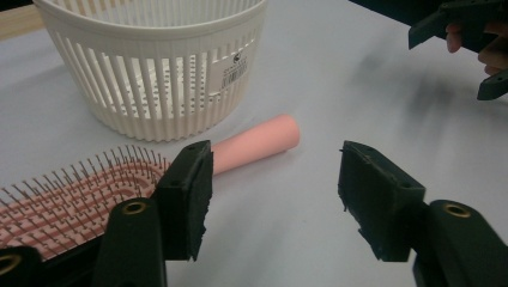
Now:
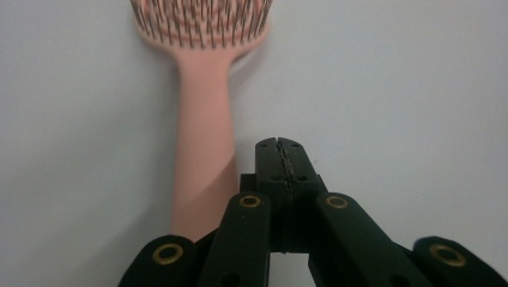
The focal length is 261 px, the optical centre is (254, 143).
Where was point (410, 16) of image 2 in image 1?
[334, 244]
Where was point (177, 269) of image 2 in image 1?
on the gripper
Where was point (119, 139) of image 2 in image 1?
out of view
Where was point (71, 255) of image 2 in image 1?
out of view
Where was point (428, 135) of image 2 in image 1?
out of view
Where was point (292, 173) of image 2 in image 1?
on the gripper
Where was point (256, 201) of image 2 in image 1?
on the gripper
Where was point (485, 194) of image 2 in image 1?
out of view
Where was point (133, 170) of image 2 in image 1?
out of view
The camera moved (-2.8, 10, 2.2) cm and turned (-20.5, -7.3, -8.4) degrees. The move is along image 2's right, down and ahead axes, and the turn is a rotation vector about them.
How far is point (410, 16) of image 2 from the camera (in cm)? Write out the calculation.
Same point in image 1: (334, 244)
Lens distortion: small
Corrected for the turn = (334, 244) rotated by (20.5, 7.3, 8.4) degrees = (356, 161)
Parallax in y = 161 − 16 = 145 px
Pixels from centre = 161 − 143 = 18 px
Depth = (focal length × move down − pixels from centre × move ahead) ÷ parallax = (261 × 10 − 18 × 2.2) ÷ 145 = (2610 − 39.6) ÷ 145 = 2570.4 ÷ 145 = 17.7 cm
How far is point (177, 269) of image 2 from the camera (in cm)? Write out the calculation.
Same point in image 1: it moves with the camera, so can't triangulate
Estimated depth ≈ 5.2 cm
